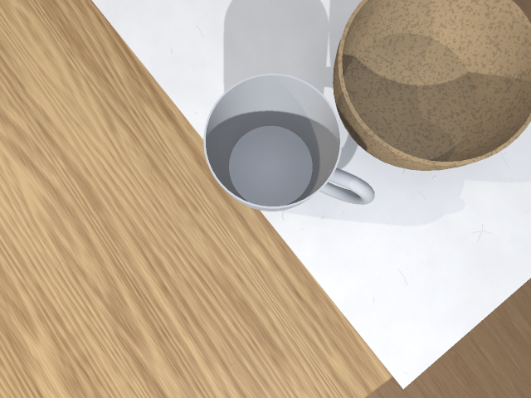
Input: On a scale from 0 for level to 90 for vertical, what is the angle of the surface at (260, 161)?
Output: approximately 0°
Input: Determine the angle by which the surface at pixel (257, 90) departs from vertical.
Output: approximately 1°
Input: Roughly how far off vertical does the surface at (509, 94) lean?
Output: approximately 10°
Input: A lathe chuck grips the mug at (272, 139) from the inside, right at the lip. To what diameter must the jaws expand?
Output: approximately 8.4 cm
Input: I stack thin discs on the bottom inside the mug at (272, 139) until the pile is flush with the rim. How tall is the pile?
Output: approximately 8.2 cm
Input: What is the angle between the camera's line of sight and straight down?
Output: approximately 6°
